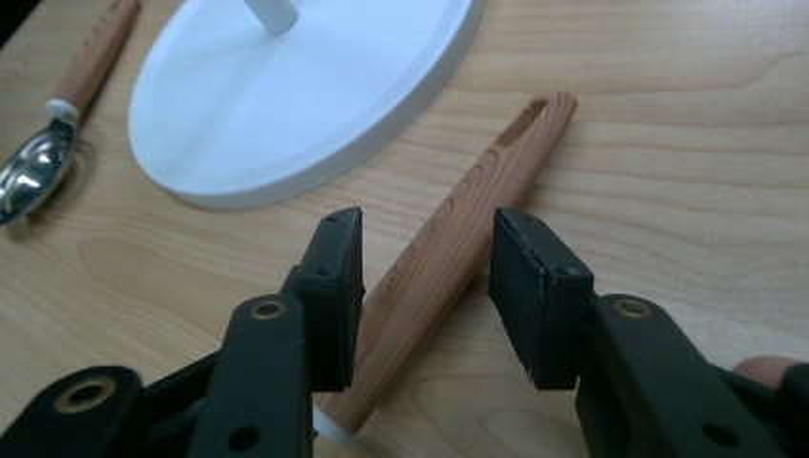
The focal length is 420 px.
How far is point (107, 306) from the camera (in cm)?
19.0
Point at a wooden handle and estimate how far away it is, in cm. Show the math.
Position in the image: (428, 277)
Opposite edges: (418, 233), (472, 274)
Apparent size = √((472 − 418)² + (274 − 233)²) = 68 px
Physical size ≈ 2.0 cm
Depth = focal length × physical size ÷ apparent size = 420 × 2.0 ÷ 68 = 12.4 cm
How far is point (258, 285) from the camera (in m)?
0.161
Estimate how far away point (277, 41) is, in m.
0.212
